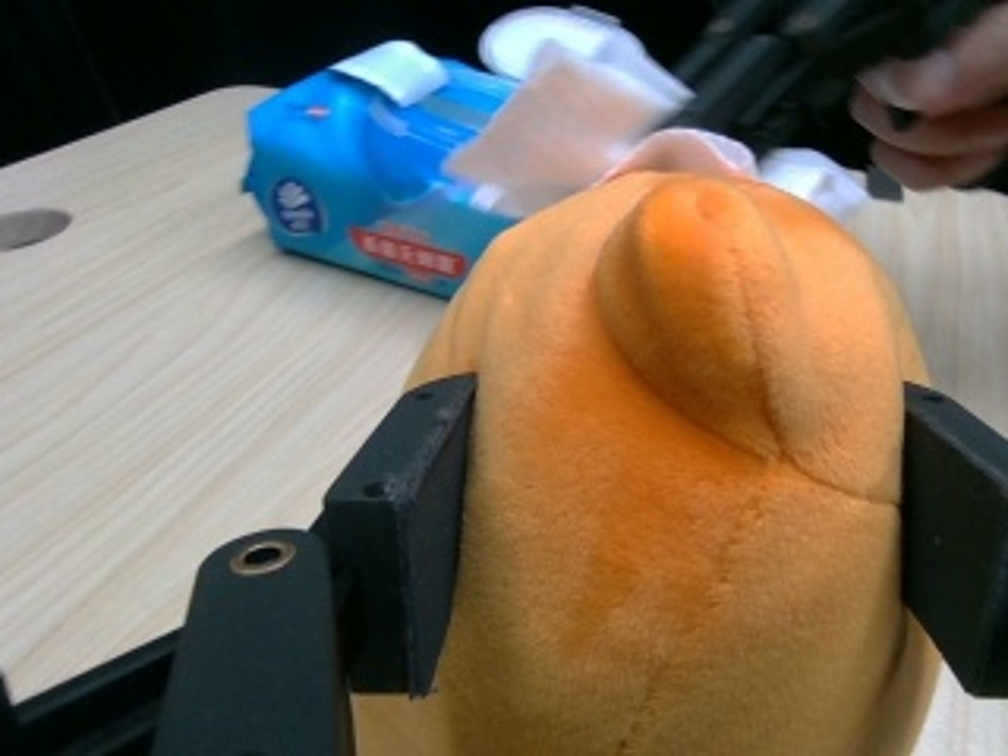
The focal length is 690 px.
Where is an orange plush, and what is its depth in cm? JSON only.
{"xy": [678, 332], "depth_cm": 7.8}
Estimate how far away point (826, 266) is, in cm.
8.6
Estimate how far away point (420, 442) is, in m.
0.077
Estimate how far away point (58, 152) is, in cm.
44.0
